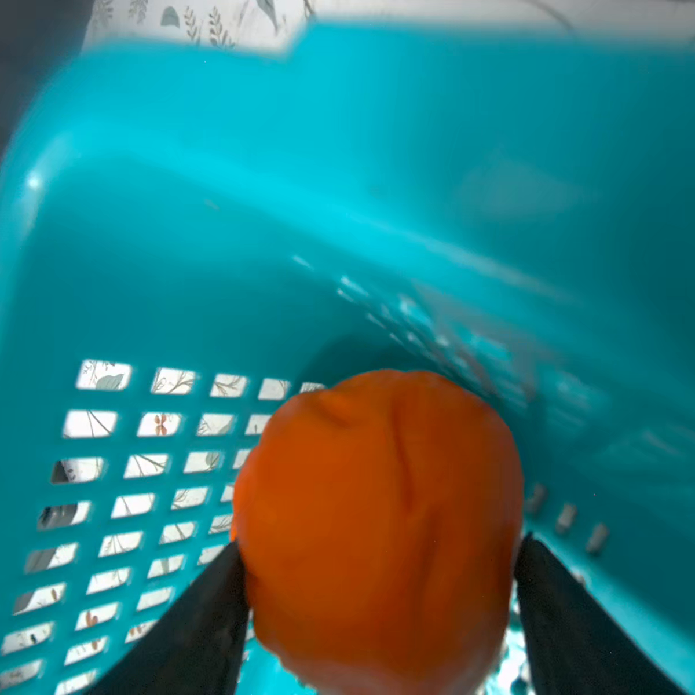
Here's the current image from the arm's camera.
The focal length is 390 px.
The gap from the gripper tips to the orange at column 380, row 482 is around 0.03 meters.
